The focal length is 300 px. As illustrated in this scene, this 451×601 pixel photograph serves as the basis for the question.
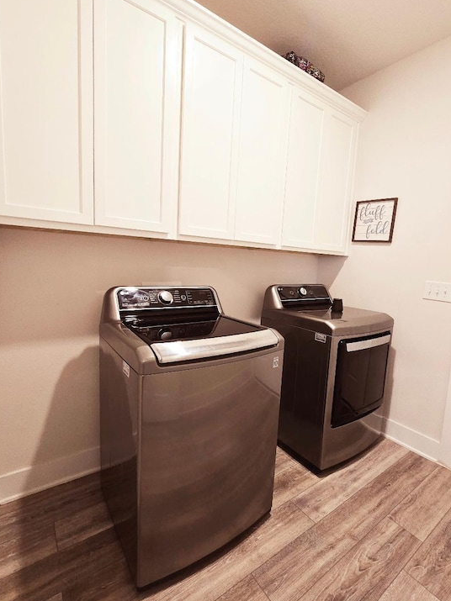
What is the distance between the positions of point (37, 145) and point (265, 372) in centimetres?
122

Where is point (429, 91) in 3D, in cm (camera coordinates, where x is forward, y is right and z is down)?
(183, 128, -131)

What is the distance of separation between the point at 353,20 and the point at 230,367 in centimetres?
205

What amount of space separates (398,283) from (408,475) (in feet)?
3.89

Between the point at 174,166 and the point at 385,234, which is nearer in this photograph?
the point at 174,166

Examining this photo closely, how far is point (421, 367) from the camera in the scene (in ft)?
6.35

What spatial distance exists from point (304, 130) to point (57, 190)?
4.81ft

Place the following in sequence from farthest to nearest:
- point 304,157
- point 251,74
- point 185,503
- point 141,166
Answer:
point 304,157
point 251,74
point 141,166
point 185,503

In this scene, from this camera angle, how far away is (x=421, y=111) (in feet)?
6.15

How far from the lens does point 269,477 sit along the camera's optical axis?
137 centimetres

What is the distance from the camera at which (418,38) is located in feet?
5.81

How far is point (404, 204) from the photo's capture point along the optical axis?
1.98 metres

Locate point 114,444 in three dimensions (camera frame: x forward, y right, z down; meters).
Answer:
(1.28, -0.46, 0.60)

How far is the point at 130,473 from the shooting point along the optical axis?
108cm

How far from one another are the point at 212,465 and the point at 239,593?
46 cm

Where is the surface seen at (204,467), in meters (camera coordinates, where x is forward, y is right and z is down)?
(1.11, -0.08, 0.61)

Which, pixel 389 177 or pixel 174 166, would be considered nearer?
pixel 174 166

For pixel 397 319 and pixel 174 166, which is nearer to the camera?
pixel 174 166

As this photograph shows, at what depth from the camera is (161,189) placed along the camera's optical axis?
139cm

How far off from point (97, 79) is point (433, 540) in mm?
2415

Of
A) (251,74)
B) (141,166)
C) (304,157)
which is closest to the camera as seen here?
(141,166)

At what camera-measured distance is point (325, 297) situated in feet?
7.70

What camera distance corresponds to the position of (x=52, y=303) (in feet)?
4.87
